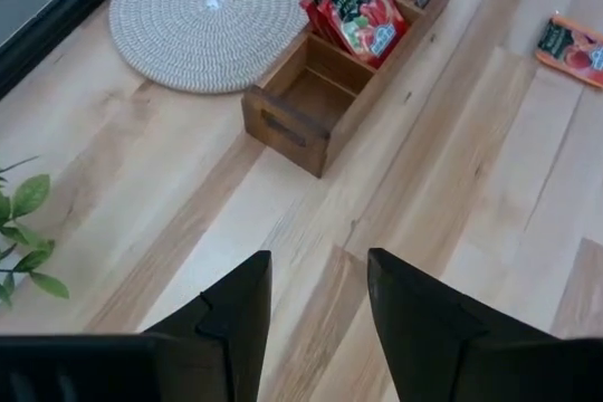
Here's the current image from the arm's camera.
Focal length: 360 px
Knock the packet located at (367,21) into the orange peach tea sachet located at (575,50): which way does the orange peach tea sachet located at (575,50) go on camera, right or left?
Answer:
Right.
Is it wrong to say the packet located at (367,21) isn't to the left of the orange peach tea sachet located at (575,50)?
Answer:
Yes.
